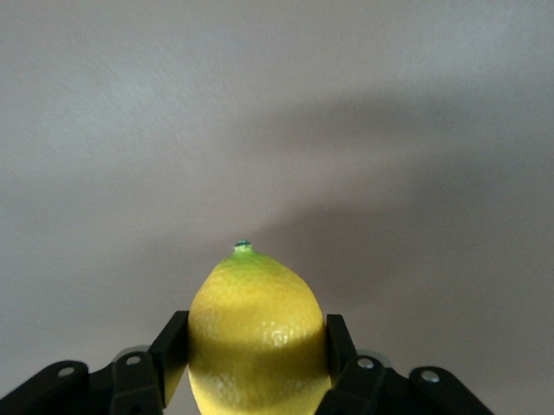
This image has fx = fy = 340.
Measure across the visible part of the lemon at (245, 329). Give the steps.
Real size ≈ 5.6 cm
Endpoints: (188, 329), (325, 329)
Size in pixels = 325 - 188 = 137 px
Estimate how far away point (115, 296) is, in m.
0.260
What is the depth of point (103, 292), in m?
0.258
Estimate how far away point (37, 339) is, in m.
0.268
